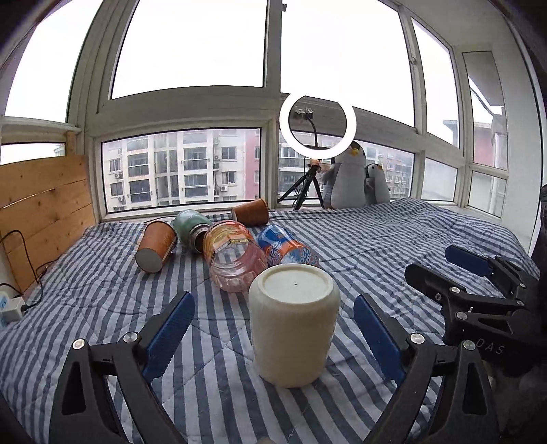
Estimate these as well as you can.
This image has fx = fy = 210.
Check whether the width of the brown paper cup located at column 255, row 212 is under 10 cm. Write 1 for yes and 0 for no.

1

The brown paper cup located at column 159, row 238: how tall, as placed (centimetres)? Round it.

It stands 6 cm high.

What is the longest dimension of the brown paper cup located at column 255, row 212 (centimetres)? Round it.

9 cm end to end.

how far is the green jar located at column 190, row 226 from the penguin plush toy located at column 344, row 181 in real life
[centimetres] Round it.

Estimated: 61 cm.

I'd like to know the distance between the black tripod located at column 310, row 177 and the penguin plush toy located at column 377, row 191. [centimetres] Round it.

About 34 cm.

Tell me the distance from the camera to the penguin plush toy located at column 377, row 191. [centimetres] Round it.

About 83 cm from the camera.

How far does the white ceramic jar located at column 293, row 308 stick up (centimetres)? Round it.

I'd say 10 cm.

